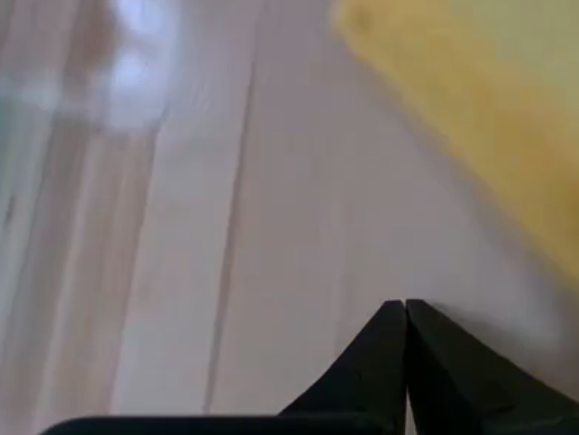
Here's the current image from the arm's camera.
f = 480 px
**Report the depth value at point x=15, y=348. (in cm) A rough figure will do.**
~19 cm

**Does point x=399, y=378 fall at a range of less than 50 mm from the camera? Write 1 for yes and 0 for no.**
0

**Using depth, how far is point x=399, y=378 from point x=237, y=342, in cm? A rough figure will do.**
~7 cm

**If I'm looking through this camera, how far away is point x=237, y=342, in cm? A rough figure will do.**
~12 cm

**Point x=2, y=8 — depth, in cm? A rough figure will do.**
~27 cm

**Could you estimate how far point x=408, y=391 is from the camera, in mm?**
~88 mm

